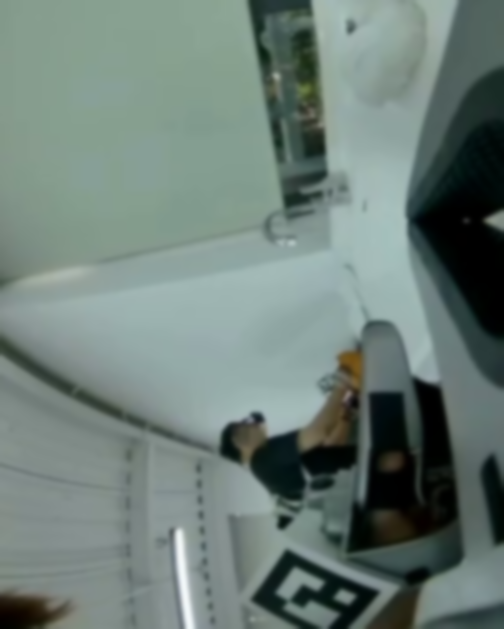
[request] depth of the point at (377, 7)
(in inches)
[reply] 6.2
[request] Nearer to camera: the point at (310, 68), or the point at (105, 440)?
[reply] point at (310, 68)
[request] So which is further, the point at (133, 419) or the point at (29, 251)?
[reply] point at (133, 419)
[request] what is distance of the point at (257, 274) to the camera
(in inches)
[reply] 38.1
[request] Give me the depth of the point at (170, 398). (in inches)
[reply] 81.9
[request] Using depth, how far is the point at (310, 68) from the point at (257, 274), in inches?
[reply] 40.7
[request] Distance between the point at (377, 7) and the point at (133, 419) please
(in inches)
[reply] 123.7
